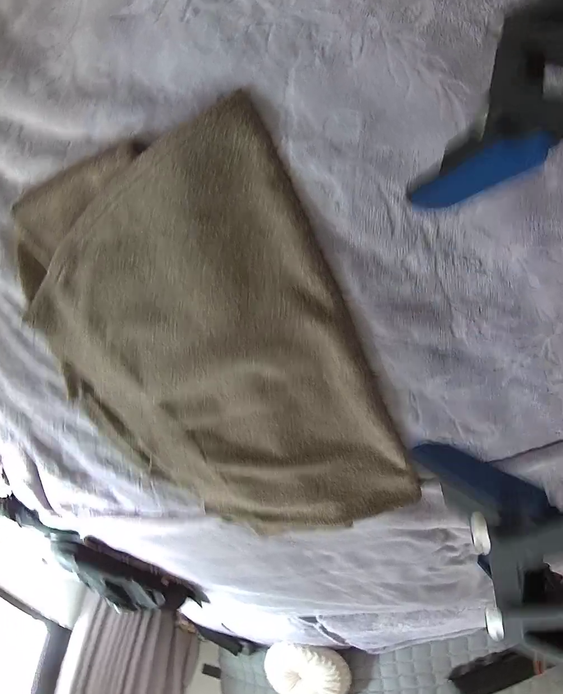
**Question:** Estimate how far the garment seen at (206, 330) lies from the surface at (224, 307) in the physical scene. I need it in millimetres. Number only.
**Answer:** 25

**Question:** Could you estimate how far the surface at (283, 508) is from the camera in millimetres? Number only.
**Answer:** 373

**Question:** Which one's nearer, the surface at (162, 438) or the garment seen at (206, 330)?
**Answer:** garment seen at (206, 330)

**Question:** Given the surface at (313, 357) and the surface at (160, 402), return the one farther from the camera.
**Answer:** surface at (160, 402)

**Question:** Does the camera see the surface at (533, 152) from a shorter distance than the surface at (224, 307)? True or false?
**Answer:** True

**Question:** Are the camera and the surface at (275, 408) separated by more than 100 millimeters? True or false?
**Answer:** True

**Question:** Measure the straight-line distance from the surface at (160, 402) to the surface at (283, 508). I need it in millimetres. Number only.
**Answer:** 190

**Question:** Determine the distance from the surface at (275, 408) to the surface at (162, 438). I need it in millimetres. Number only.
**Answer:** 133

